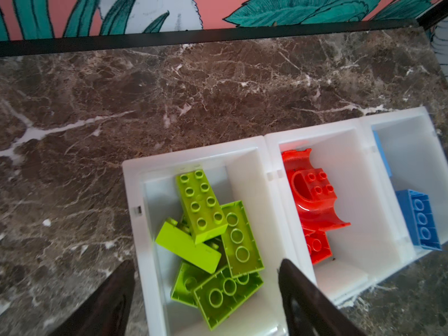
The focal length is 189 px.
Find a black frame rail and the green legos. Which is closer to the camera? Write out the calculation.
Black frame rail: at (174, 41), depth ≈ 27.3 cm
Green legos: at (204, 214), depth ≈ 17.6 cm
Compare the depths: 17.6 < 27.3
Closer to the camera: green legos
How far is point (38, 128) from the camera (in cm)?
19.5
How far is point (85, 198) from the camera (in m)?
0.194
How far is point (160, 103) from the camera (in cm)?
23.3
